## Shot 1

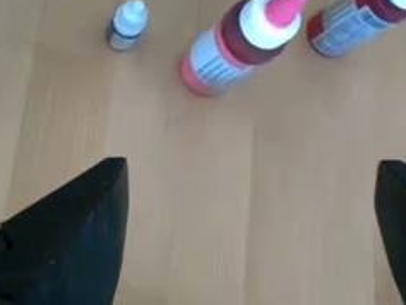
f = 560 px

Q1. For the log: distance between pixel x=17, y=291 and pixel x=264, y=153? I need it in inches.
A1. ~12.0 inches

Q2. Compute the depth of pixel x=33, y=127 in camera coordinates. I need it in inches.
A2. ~12.3 inches

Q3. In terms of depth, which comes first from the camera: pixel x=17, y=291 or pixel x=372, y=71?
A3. pixel x=17, y=291

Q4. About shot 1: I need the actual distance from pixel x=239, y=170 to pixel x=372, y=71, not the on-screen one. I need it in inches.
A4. ~5.2 inches

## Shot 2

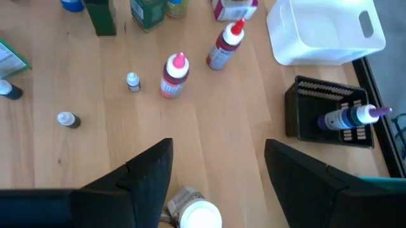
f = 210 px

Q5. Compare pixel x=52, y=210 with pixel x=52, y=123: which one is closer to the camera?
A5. pixel x=52, y=210

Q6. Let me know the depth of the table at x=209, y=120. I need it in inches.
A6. ~13.9 inches

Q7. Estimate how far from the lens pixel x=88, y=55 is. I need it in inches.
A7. ~12.9 inches

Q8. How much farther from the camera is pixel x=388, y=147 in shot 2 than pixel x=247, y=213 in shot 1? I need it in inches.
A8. 2.8 inches

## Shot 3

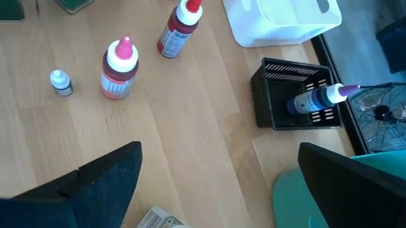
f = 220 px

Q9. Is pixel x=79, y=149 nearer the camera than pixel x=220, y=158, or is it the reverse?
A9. pixel x=79, y=149

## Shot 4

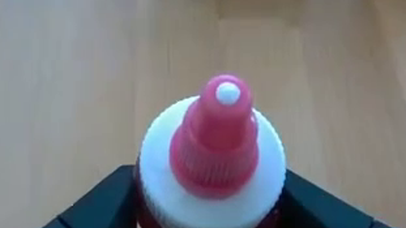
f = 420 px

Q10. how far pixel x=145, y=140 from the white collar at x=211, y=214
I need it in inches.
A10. ~0.7 inches

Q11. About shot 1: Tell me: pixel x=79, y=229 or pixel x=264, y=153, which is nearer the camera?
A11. pixel x=79, y=229

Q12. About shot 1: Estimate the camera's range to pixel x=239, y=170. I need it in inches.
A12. ~13.9 inches

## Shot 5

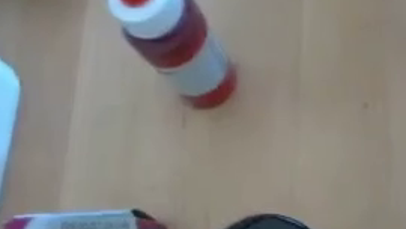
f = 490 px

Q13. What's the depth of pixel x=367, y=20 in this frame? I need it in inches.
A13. ~10.7 inches

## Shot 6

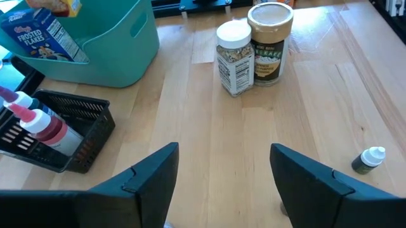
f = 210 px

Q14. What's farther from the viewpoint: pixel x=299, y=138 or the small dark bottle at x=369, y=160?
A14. pixel x=299, y=138

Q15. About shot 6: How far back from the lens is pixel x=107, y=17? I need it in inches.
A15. ~18.4 inches

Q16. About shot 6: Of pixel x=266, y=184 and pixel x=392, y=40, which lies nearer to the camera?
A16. pixel x=266, y=184

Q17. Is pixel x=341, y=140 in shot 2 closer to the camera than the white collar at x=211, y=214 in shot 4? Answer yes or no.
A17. no

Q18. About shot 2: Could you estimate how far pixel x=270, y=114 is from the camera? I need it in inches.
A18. ~15.2 inches

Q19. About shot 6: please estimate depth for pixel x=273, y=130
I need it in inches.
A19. ~11.5 inches

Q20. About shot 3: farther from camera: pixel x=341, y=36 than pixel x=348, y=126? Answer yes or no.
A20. yes

